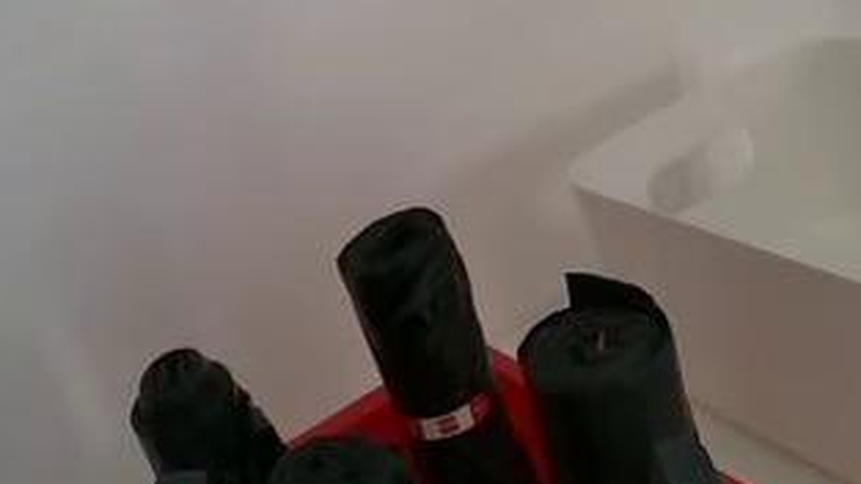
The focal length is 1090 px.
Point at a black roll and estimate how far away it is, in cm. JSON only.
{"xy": [402, 273], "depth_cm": 39.1}
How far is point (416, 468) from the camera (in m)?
0.434
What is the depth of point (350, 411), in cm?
47.9
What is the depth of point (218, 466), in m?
0.358
